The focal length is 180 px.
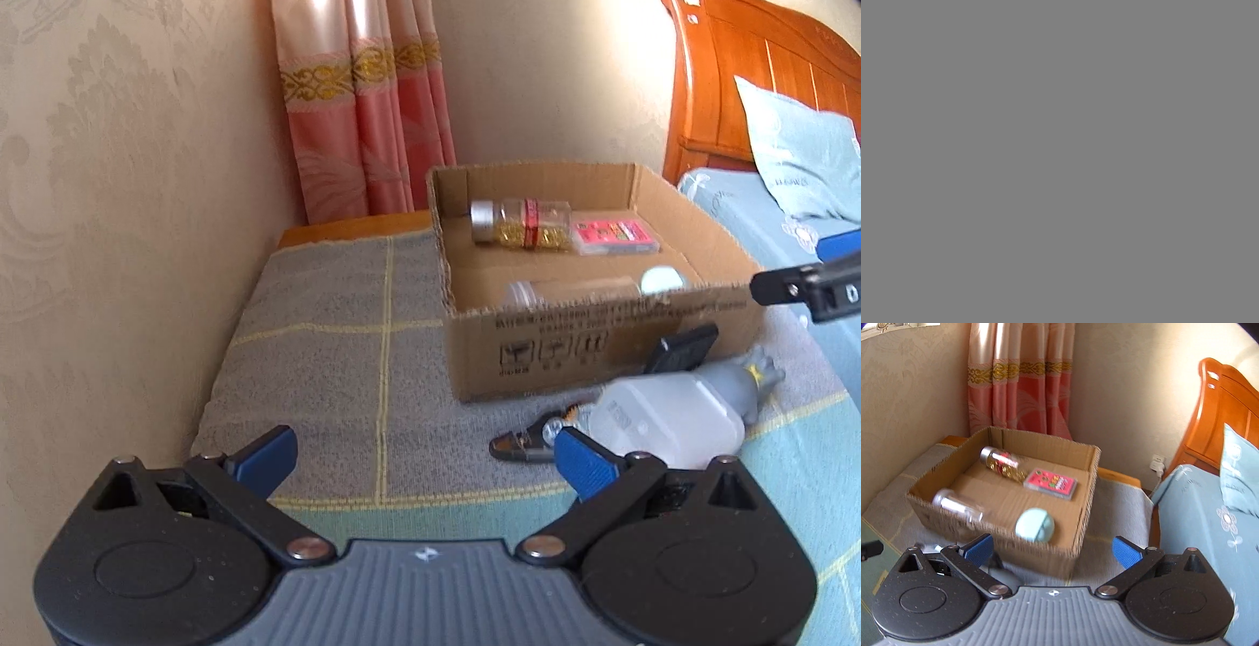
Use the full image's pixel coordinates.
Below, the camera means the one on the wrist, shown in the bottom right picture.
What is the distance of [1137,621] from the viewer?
0.129 ft

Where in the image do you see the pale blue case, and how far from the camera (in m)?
[1035,525], 0.248 m

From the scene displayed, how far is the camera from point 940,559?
0.075 meters

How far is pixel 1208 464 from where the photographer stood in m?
0.711

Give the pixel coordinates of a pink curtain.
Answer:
[1020,372]

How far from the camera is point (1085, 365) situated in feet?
2.609

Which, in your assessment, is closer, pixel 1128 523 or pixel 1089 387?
pixel 1128 523

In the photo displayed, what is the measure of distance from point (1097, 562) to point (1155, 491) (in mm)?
852

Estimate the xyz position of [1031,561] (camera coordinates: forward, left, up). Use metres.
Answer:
(0.206, 0.026, -0.081)

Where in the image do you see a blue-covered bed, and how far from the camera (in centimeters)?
[1204, 522], 48.9 centimeters

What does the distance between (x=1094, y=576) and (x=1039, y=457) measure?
0.272 metres

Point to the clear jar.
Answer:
(958, 506)

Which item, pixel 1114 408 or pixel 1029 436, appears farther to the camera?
pixel 1114 408

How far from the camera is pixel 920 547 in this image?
22.3cm

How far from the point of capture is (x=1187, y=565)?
69mm

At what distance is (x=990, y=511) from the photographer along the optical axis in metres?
0.284

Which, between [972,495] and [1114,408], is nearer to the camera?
[972,495]

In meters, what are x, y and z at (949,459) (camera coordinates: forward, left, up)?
(0.290, 0.186, 0.060)

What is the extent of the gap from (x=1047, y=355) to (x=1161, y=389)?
2.047 feet

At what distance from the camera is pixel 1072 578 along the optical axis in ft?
0.773

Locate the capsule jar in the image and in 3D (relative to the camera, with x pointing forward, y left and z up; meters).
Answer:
[1002,463], at (0.325, 0.092, 0.054)

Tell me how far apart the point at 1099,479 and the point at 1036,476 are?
0.143 m

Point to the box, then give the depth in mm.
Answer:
[1035, 547], 182 mm
